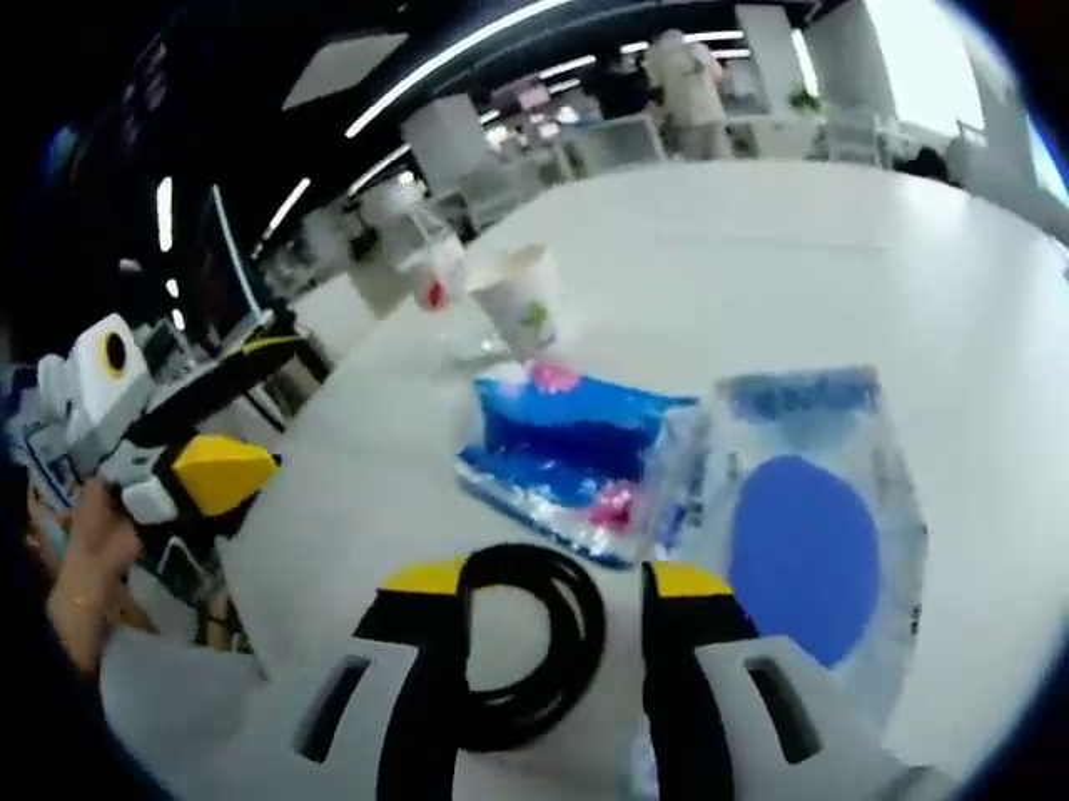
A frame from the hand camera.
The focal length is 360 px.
[request] depth from camera for the blue disc near (804,574)
In m, please. No need to be exact.
[reply] 0.11
[request] I'm about to grab the paper cup near (518,287). How wide is it in m? No need to be exact.
[reply] 0.06
[request] What's the range from the camera to the paper cup near (518,287) in m? No need to be exact.
[reply] 0.24
